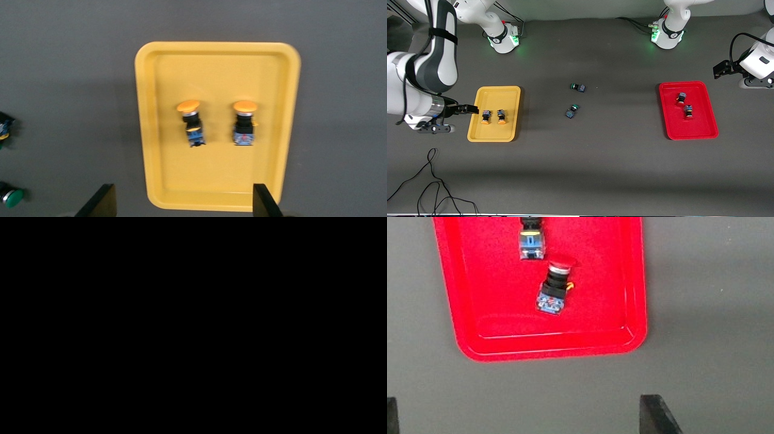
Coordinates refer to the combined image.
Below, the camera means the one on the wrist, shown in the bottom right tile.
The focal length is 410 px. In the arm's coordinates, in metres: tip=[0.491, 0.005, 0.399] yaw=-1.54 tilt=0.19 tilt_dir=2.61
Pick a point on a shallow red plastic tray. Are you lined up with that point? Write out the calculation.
Shallow red plastic tray: at (623, 219)
Where the gripper would land: (569, 240)
Error right in the image ≈ 0.071 m
Error up in the image ≈ 0.028 m
Image right, in the arm's axes = (cos(yaw), sin(yaw)) = (cos(-1.54), sin(-1.54)) = (0.031, -1.000)
Image up, in the arm's axes = (-sin(yaw), cos(yaw)) = (1.000, 0.031)
Move = error right × image right + error up × image up = 0.071 × (0.031, -1.000) + 0.028 × (1.000, 0.031) = (0.030, -0.070) m
Goal = tip + move = (0.491, 0.005) + (0.030, -0.070) = (0.521, -0.065) m
Length of the move = √(0.030² + (-0.070)²) = 0.076 m
Lined up (within 0.02 m)? 0.076 ≥ 0.02, so no
